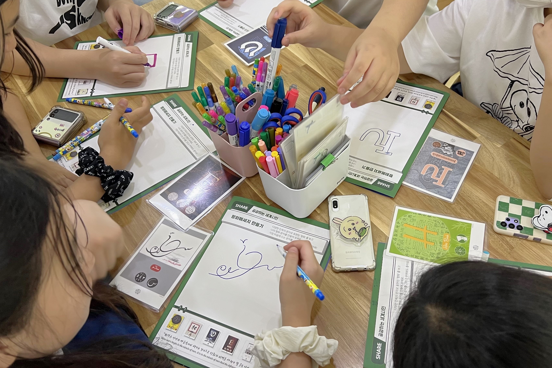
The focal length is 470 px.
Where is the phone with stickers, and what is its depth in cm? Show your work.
Location: (350, 233)
Endpoints: (346, 195), (355, 270)
Size in pixels = sqrt((355 - 346)^2 + (270 - 195)^2) = 76 px
Real size: about 11.4 cm
Depth = focal length * real size / size in pixels = 470 * 11.4 / 76 = 70.5 cm
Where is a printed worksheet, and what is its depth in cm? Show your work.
Location: (156, 150)
Endpoints: (71, 171), (201, 124)
Size in pixels = sqrt((201 - 71)^2 + (171 - 124)^2) = 138 px
Real size: about 24.5 cm
Depth = focal length * real size / size in pixels = 470 * 24.5 / 138 = 83.4 cm
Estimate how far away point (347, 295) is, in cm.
67.8
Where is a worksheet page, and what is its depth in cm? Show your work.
Location: (157, 75)
Endpoints: (62, 92), (195, 54)
Size in pixels = sqrt((195 - 62)^2 + (92 - 54)^2) = 138 px
Real size: about 27.7 cm
Depth = focal length * real size / size in pixels = 470 * 27.7 / 138 = 94.3 cm
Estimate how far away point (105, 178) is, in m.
0.766
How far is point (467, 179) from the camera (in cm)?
75.7
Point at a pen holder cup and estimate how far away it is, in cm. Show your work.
Location: (308, 193)
Endpoints: (270, 198), (347, 170)
Size in pixels = sqrt((347 - 270)^2 + (198 - 170)^2) = 82 px
Real size: about 12.5 cm
Depth = focal length * real size / size in pixels = 470 * 12.5 / 82 = 71.6 cm
